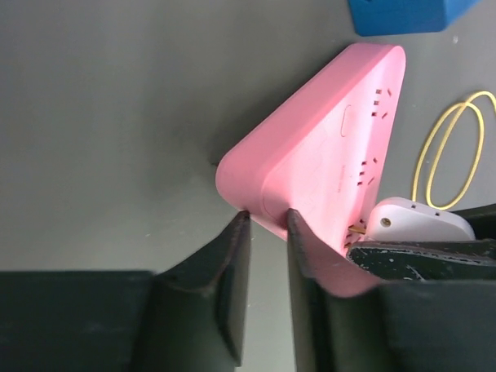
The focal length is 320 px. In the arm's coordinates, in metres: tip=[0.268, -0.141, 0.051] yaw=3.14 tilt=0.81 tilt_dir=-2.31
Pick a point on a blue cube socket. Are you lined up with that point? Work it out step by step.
Blue cube socket: pixel (387, 6)
Spot straight below the gripper: (267, 217)
Error right in the picture ≈ 0.082 m
Error up in the picture ≈ 0.098 m
Picture right, in the arm's axes = (cos(yaw), sin(yaw)) = (cos(3.14), sin(3.14)) = (-1.000, 0.002)
Picture up, in the arm's axes = (-sin(yaw), cos(yaw)) = (-0.002, -1.000)
Move = error right × picture right + error up × picture up = 0.082 × (-1.000, 0.002) + 0.098 × (-0.002, -1.000) = (-0.082, -0.098) m
New position = tip + move = (0.268, -0.141) + (-0.082, -0.098) = (0.186, -0.239) m
Distance to move = √((-0.082)² + (-0.098)²) = 0.128 m
Lined up (within 0.02 m)? 0.128 ≥ 0.02, so no
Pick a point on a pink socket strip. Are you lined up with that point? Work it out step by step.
Pink socket strip: pixel (312, 160)
Spot straight below the gripper: (267, 217)
Error right in the picture ≈ 0.022 m
Error up in the picture ≈ 0.026 m
Picture right, in the arm's axes = (cos(yaw), sin(yaw)) = (cos(3.14), sin(3.14)) = (-1.000, 0.002)
Picture up, in the arm's axes = (-sin(yaw), cos(yaw)) = (-0.002, -1.000)
Move = error right × picture right + error up × picture up = 0.022 × (-1.000, 0.002) + 0.026 × (-0.002, -1.000) = (-0.022, -0.026) m
New position = tip + move = (0.268, -0.141) + (-0.022, -0.026) = (0.246, -0.167) m
Distance to move = √((-0.022)² + (-0.026)²) = 0.034 m
Lined up (within 0.02 m)? 0.034 ≥ 0.02, so no
